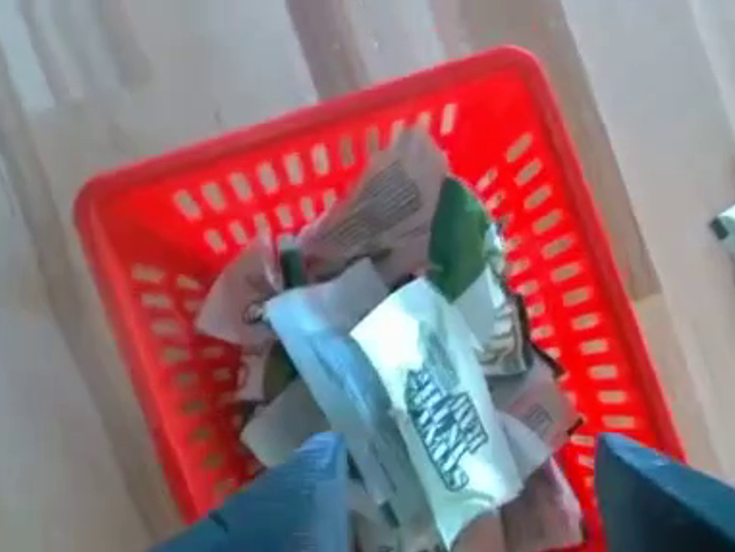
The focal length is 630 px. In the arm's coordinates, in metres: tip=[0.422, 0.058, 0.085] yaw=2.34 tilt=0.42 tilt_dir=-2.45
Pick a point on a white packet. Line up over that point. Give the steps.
White packet: at (415, 338)
Where the gripper would land: (454, 439)
Error right in the picture ≈ -0.010 m
Error up in the picture ≈ 0.025 m
Picture right, in the arm's axes = (cos(yaw), sin(yaw)) = (cos(2.34), sin(2.34)) = (-0.696, 0.718)
Picture up, in the arm's axes = (-sin(yaw), cos(yaw)) = (-0.718, -0.696)
Move = error right × picture right + error up × picture up = -0.010 × (-0.696, 0.718) + 0.025 × (-0.718, -0.696) = (-0.011, -0.025) m
Target = tip + move = (0.422, 0.058) + (-0.011, -0.025) = (0.411, 0.033) m
Length of the move = √((-0.011)² + (-0.025)²) = 0.027 m
Lined up before moving (within 0.02 m)? 0.027 ≥ 0.02, so no
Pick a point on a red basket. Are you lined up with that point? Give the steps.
Red basket: at (170, 213)
Where the gripper would land: (454, 439)
Error right in the picture ≈ -0.070 m
Error up in the picture ≈ 0.056 m
Picture right, in the arm's axes = (cos(yaw), sin(yaw)) = (cos(2.34), sin(2.34)) = (-0.696, 0.718)
Picture up, in the arm's axes = (-sin(yaw), cos(yaw)) = (-0.718, -0.696)
Move = error right × picture right + error up × picture up = -0.070 × (-0.696, 0.718) + 0.056 × (-0.718, -0.696) = (0.009, -0.089) m
Target = tip + move = (0.422, 0.058) + (0.009, -0.089) = (0.431, -0.031) m
Length of the move = √(0.009² + (-0.089)²) = 0.089 m
Lined up (within 0.02 m)? 0.089 ≥ 0.02, so no
